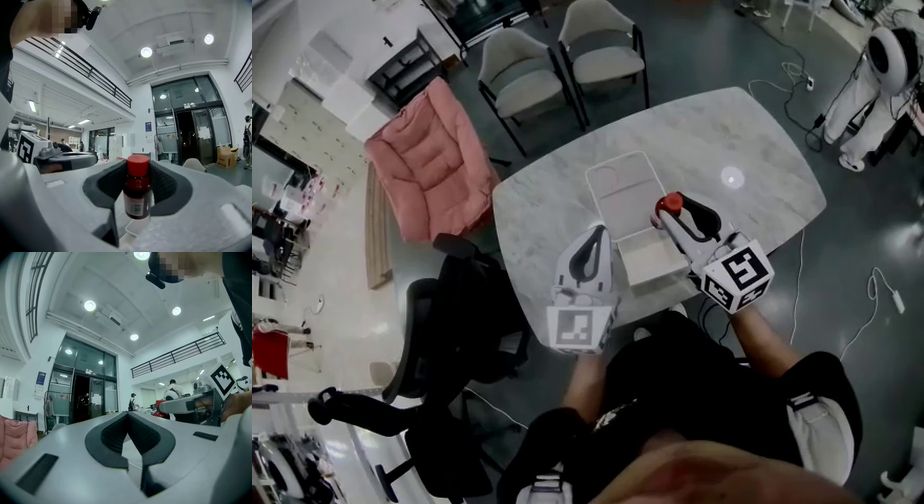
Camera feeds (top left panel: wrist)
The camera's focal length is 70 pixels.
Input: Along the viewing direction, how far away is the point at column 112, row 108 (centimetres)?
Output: It's 283.4 cm away.
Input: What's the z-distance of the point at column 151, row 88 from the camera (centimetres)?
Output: Around 421.5 cm.
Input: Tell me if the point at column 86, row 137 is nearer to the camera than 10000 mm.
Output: Yes
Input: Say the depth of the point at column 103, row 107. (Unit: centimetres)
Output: Close to 268.2 cm.
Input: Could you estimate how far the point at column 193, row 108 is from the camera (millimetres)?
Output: 2700 mm.
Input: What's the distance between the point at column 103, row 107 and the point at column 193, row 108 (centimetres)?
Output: About 411.0 cm apart.
